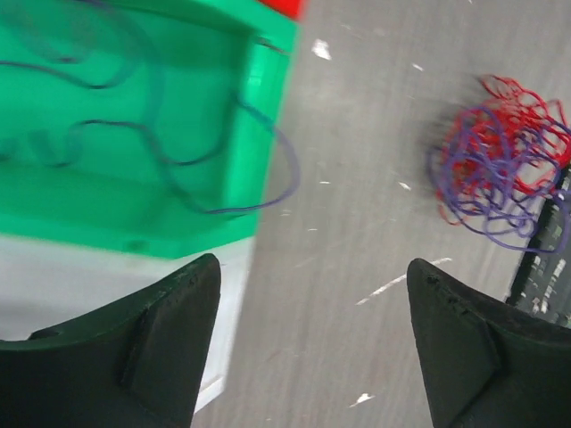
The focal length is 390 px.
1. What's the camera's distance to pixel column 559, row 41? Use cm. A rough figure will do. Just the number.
24
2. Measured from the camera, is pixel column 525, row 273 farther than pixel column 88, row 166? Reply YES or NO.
YES
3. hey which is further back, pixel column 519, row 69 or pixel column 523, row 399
pixel column 519, row 69
